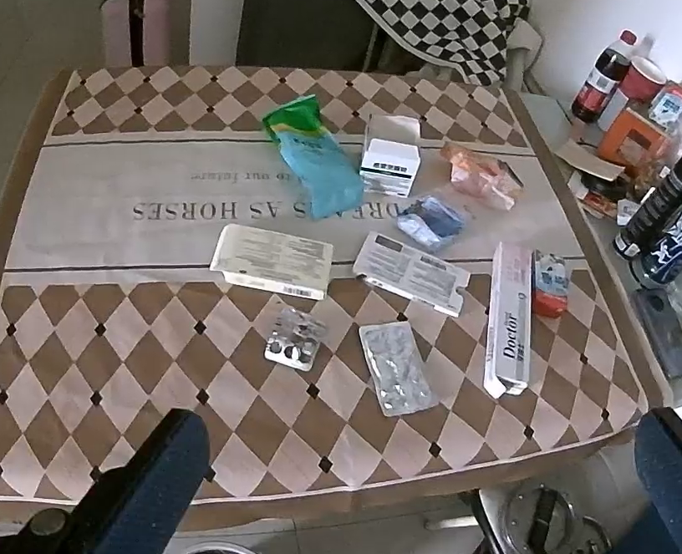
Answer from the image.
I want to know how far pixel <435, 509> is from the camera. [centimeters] about 120.7 cm
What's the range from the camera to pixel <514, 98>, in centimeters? about 95.2 cm
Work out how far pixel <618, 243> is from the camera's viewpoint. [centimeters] about 75.1 cm
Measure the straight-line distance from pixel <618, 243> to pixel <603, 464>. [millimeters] about 441 mm
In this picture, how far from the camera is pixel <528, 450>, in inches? about 21.8 in
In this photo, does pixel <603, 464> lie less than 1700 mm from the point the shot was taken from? yes
